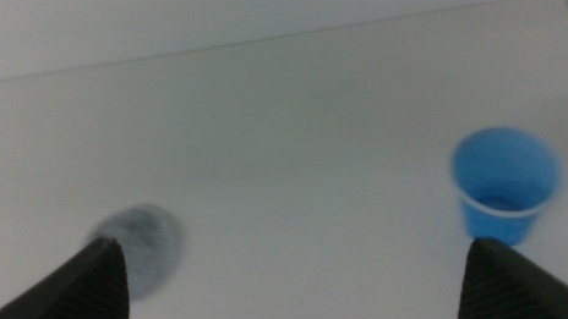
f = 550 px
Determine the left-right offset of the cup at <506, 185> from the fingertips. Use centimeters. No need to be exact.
right: 18

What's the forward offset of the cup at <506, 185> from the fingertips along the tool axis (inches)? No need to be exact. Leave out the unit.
11

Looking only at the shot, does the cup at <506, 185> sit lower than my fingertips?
no

